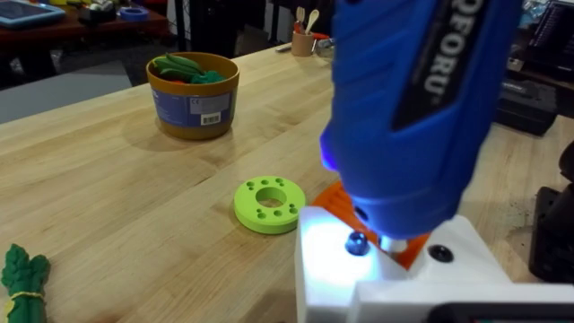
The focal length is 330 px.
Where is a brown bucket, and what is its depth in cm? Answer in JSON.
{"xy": [194, 94], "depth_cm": 43.5}
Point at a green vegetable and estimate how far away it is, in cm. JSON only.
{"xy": [19, 280], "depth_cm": 27.4}
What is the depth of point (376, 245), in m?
0.107
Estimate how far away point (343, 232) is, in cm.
10.6
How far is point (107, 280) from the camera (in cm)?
30.2
